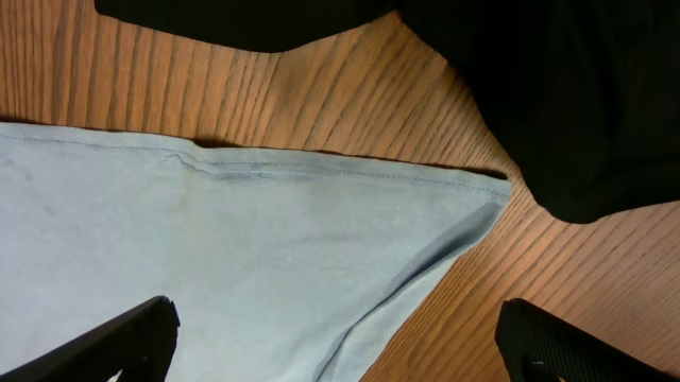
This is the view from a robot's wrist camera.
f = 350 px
How far are the fingers' ends from the pale blue cloth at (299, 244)? (Unit: centimeters) Digits only. 13.7
